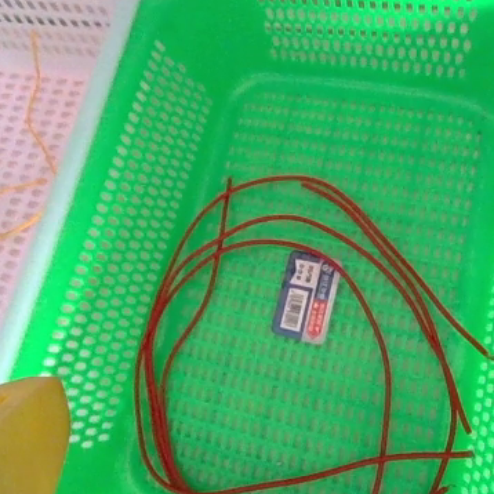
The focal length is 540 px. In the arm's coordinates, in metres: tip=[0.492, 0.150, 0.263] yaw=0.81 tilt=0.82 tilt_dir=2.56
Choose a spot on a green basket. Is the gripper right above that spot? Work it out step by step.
Green basket: pixel (436, 80)
Spot straight below the gripper: (363, 402)
Offset right in the picture ≈ 0.057 m
Offset up in the picture ≈ 0.202 m
Picture right, in the arm's axes = (cos(yaw), sin(yaw)) = (cos(0.81), sin(0.81)) = (0.689, 0.724)
Picture up, in the arm's axes = (-sin(yaw), cos(yaw)) = (-0.724, 0.689)
Move = offset right × picture right + offset up × picture up = 0.057 × (0.689, 0.724) + 0.202 × (-0.724, 0.689) = (-0.107, 0.180) m
New position = tip + move = (0.492, 0.150) + (-0.107, 0.180) = (0.385, 0.330) m
Distance to move = √((-0.107)² + 0.180²) = 0.209 m
Lined up (within 0.02 m)? 0.209 ≥ 0.02, so no
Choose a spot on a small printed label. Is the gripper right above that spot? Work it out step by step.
Small printed label: pixel (309, 283)
Spot straight below the gripper: (363, 402)
Offset right in the picture ≈ -0.032 m
Offset up in the picture ≈ 0.071 m
Picture right, in the arm's axes = (cos(yaw), sin(yaw)) = (cos(0.81), sin(0.81)) = (0.689, 0.724)
Picture up, in the arm's axes = (-sin(yaw), cos(yaw)) = (-0.724, 0.689)
Move = offset right × picture right + offset up × picture up = -0.032 × (0.689, 0.724) + 0.071 × (-0.724, 0.689) = (-0.073, 0.026) m
New position = tip + move = (0.492, 0.150) + (-0.073, 0.026) = (0.419, 0.176) m
Distance to move = √((-0.073)² + 0.026²) = 0.077 m
Lined up (within 0.02 m)? 0.077 ≥ 0.02, so no
